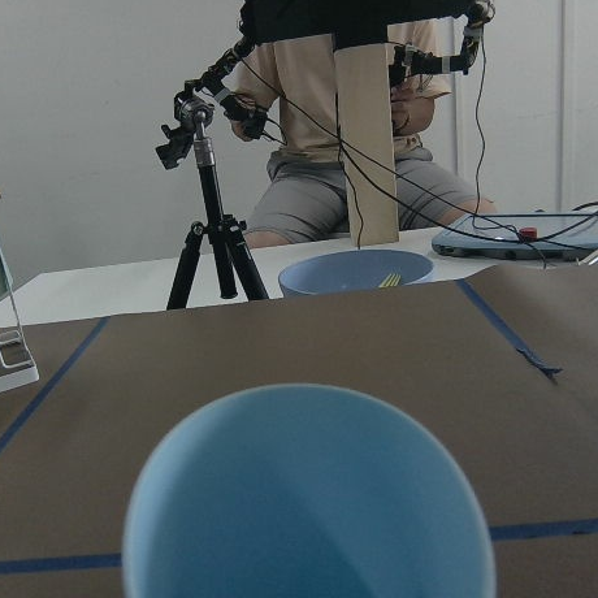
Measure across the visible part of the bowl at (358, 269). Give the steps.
Physical size ≈ 19.8 cm
Opposite edges: (278, 277), (432, 262)
Size in the image = √((432 - 278)² + (277 - 262)²) = 155 px
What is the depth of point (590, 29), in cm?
237.0
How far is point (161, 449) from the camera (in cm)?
19.4
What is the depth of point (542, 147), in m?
2.505
